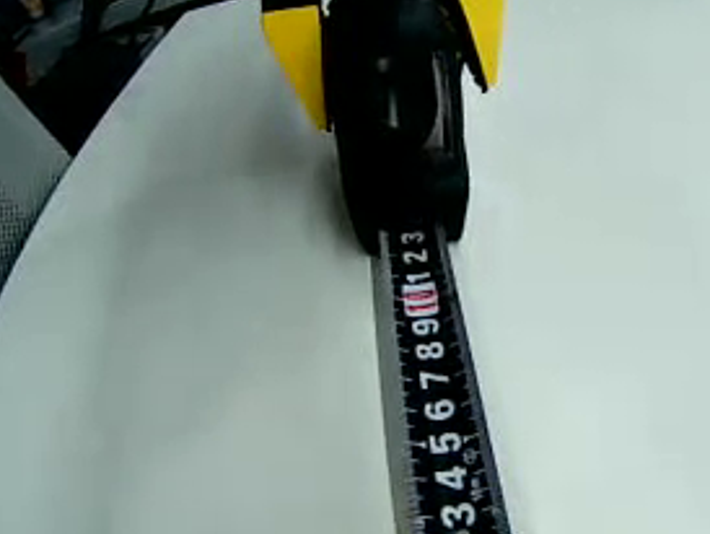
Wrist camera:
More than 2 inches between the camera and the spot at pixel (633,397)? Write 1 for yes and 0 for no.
1
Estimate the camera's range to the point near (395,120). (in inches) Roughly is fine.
It's roughly 7 inches from the lens.
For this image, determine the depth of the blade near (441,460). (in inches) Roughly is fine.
Maybe 5 inches.
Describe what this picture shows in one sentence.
A black tape measure with its black, white-numbered tape pulled out lies over a plain white surface, between two yellow gripper fingers at the top of the view.
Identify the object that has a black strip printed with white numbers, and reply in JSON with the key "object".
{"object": "tape measure"}
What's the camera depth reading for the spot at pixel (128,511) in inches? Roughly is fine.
About 6 inches from the camera.
